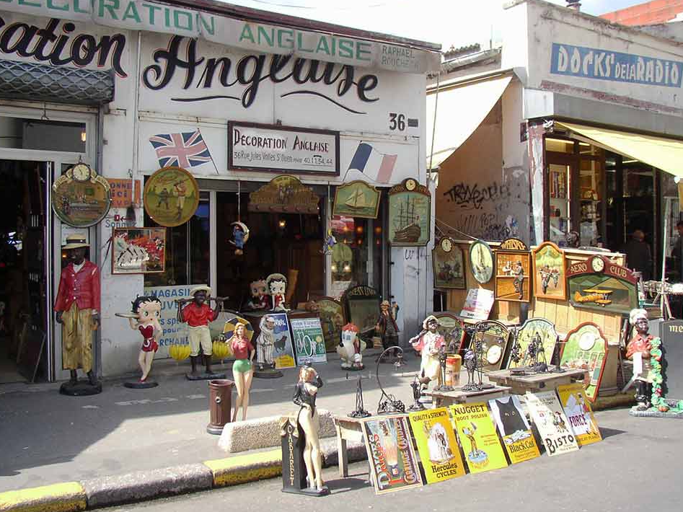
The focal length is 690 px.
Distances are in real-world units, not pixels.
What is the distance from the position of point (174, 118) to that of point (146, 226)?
1.60 metres

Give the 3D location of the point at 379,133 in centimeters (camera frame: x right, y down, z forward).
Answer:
(66, -210, 1194)

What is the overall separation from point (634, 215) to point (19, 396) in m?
13.7

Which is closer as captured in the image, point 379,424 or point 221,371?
point 379,424

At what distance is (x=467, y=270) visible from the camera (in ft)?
40.2

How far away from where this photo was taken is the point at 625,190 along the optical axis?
16.3 meters

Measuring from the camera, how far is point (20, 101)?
8.79 meters

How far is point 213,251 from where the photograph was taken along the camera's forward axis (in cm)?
1076

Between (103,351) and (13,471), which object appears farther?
(103,351)

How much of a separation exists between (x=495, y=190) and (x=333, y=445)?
8.37 meters

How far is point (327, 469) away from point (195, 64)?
20.7 feet

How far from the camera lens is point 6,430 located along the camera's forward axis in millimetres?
7080

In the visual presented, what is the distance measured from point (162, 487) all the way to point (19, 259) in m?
7.89

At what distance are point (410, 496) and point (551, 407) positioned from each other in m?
2.25

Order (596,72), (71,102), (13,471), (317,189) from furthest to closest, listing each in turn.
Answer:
1. (596,72)
2. (317,189)
3. (71,102)
4. (13,471)

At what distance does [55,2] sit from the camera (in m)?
8.55

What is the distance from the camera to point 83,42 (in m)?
9.17

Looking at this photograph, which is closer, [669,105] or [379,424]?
[379,424]

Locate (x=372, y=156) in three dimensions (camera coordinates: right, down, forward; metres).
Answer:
(0.53, -1.70, 11.86)

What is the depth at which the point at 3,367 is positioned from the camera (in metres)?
10.0

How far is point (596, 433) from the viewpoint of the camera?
24.0 feet

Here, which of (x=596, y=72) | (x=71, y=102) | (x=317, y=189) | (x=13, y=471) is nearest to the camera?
(x=13, y=471)

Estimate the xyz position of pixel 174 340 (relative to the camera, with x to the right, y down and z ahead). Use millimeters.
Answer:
(-2474, 1258, 10298)
